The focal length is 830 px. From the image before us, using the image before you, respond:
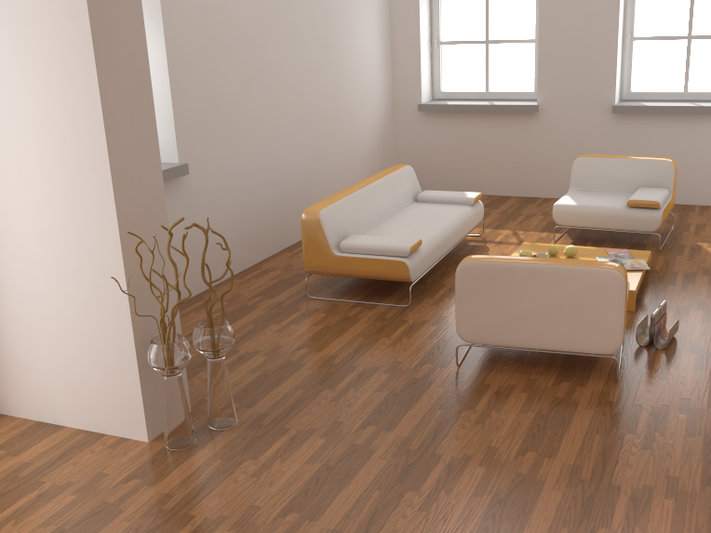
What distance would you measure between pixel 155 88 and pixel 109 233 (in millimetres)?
2333

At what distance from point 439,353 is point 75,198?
2.25 metres

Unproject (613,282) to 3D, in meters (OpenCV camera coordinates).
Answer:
(1.34, 0.08, 4.23)

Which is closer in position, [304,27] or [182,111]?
[182,111]

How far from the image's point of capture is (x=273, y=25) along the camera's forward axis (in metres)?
6.93

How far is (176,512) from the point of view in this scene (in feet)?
11.3

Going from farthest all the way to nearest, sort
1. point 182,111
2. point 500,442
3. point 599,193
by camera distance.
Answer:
point 599,193 → point 182,111 → point 500,442

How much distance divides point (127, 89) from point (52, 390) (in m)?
1.58

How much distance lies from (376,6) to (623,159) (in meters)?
3.17

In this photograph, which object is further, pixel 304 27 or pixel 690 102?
pixel 690 102

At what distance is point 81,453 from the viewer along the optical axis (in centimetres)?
398

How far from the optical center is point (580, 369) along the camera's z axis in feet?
15.1

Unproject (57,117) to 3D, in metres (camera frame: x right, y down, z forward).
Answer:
(-1.31, -0.65, 3.71)

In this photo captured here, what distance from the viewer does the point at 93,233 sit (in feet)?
12.5

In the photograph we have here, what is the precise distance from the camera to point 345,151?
8.36m

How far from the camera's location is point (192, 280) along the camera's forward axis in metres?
6.18

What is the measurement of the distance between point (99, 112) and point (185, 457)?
1.61m

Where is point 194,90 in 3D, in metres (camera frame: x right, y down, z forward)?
(-1.15, -1.27, 6.03)

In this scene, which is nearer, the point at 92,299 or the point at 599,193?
the point at 92,299

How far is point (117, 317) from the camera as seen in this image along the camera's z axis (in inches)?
154

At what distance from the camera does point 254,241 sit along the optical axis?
6.92 meters

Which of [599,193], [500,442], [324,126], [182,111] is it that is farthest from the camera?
[324,126]

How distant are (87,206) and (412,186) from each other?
4024 mm
